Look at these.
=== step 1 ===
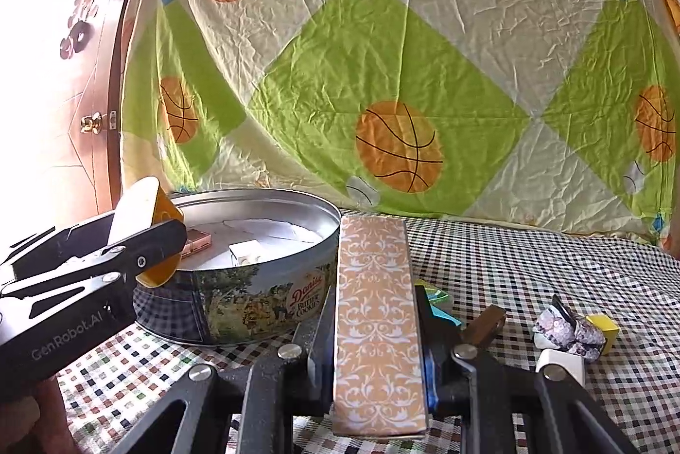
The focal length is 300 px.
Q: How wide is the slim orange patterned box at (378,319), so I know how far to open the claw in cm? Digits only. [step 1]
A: 2.4
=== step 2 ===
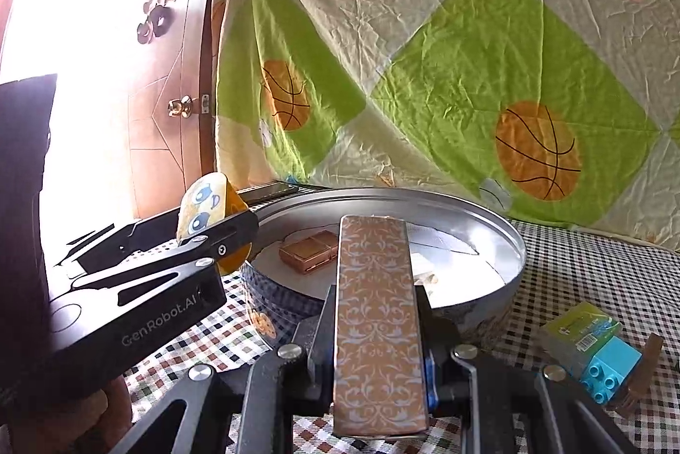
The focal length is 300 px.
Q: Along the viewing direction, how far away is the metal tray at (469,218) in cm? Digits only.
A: 34.8
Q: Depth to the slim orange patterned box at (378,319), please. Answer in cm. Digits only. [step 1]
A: 8.4
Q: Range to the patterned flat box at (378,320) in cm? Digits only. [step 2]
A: 8.5
